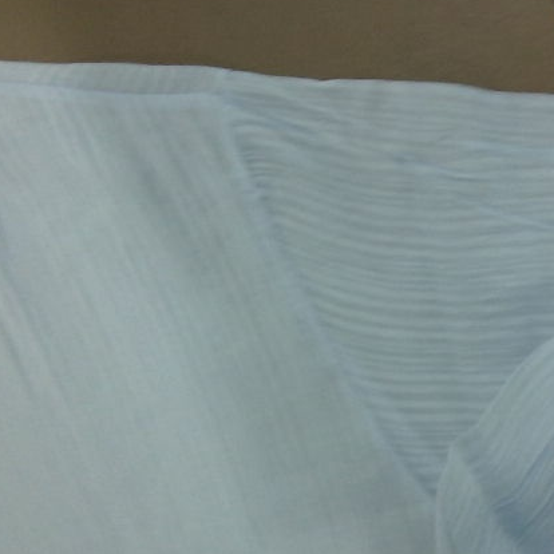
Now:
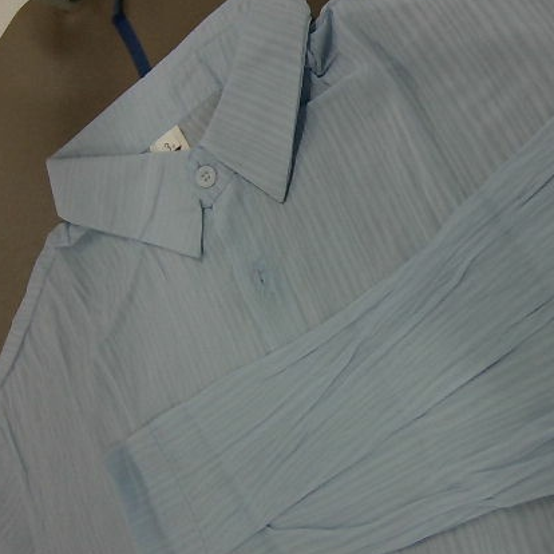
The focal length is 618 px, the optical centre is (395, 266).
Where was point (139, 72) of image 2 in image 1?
out of view
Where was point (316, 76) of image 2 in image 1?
out of view
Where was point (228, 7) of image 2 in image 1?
out of view
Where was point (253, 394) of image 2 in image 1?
out of view
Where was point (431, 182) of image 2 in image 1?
[4, 293]
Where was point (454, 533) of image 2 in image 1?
out of view
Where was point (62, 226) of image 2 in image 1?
out of view
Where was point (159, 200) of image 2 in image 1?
out of view
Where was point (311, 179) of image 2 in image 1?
out of view
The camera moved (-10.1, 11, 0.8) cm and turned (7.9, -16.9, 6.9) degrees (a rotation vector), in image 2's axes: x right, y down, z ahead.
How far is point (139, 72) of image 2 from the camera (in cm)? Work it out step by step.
Same point in image 1: out of view, so can't triangulate
Estimated depth ~ 37.9 cm
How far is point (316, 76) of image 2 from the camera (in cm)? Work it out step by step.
Same point in image 1: out of view, so can't triangulate
Estimated depth ~ 32.9 cm
